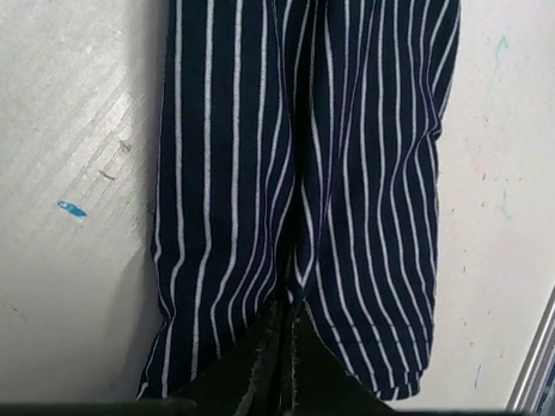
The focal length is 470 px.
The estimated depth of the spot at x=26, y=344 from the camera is 10.5 cm.
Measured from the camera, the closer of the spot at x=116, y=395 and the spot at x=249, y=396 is the spot at x=249, y=396.
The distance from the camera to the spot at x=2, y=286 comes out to 10.1 cm.
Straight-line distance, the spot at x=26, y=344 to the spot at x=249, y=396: 5.9 cm.
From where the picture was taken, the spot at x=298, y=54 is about 13.4 cm away.
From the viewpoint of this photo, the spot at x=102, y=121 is 10.8 cm away.
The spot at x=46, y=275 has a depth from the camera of 10.6 cm.
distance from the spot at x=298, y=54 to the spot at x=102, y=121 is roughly 5.7 cm
